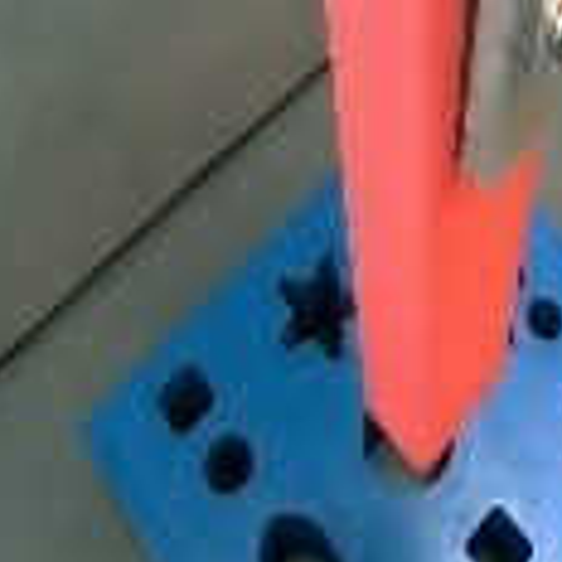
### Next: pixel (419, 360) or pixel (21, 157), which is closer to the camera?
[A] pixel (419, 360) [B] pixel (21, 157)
A

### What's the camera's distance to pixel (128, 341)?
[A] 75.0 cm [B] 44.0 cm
B

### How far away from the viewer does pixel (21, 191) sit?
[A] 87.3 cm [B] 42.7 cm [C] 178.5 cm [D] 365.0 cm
B

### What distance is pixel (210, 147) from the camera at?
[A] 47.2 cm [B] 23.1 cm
A

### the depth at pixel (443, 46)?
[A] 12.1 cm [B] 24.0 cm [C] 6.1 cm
A

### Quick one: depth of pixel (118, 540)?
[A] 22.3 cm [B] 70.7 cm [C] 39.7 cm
C

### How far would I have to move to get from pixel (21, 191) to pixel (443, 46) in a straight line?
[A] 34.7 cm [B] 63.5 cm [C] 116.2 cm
A

